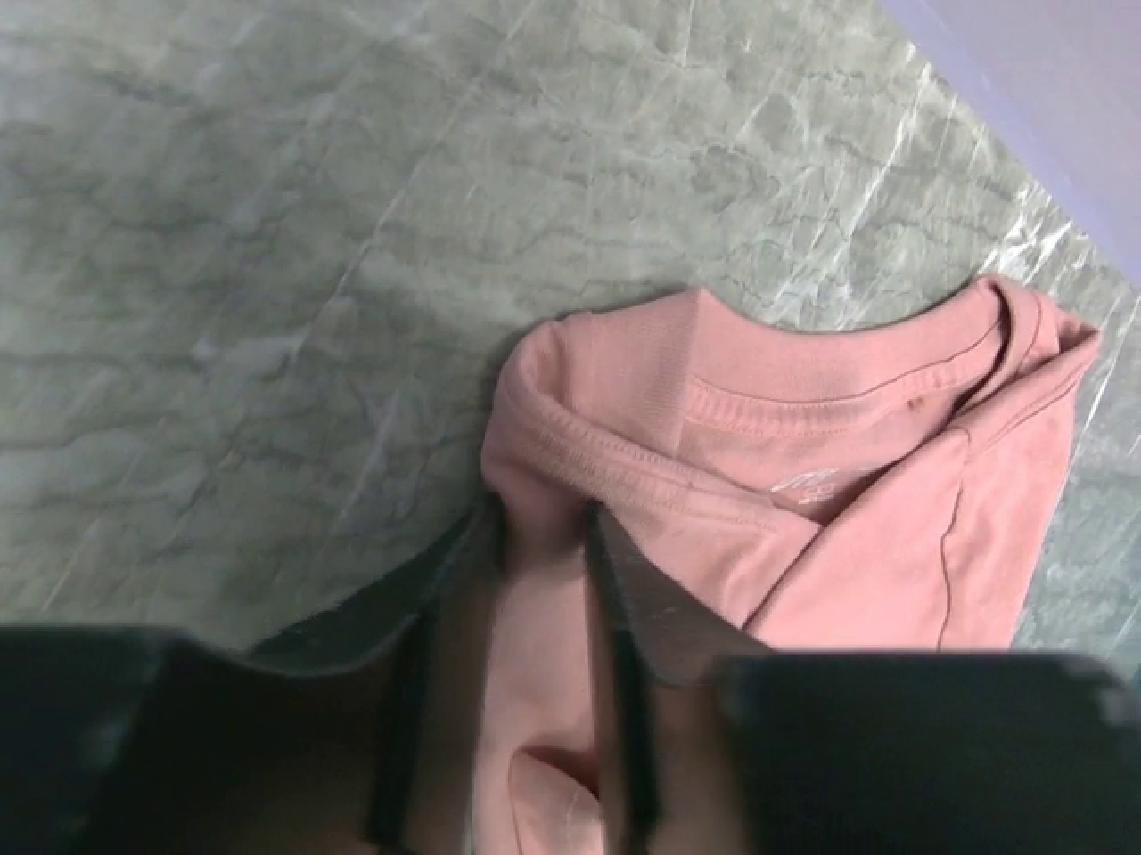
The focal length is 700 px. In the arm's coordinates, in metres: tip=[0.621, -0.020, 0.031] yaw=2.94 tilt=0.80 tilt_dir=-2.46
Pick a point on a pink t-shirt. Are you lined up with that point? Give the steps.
Pink t-shirt: pixel (845, 490)
Spot straight below the gripper: (532, 509)
Error right in the image ≈ 0.110 m
Error up in the image ≈ -0.017 m (measured in the arm's xy plane; from this camera angle, the point appears above the landing spot)
Image right, in the arm's axes = (cos(yaw), sin(yaw)) = (cos(2.94), sin(2.94)) = (-0.980, 0.200)
Image up, in the arm's axes = (-sin(yaw), cos(yaw)) = (-0.200, -0.980)
Move = error right × image right + error up × image up = 0.110 × (-0.980, 0.200) + (-0.017) × (-0.200, -0.980) = (-0.104, 0.039) m
New position = tip + move = (0.621, -0.020) + (-0.104, 0.039) = (0.517, 0.019) m
Distance to move = √((-0.104)² + 0.039²) = 0.111 m
Lined up (within 0.02 m)? 0.111 ≥ 0.02, so no
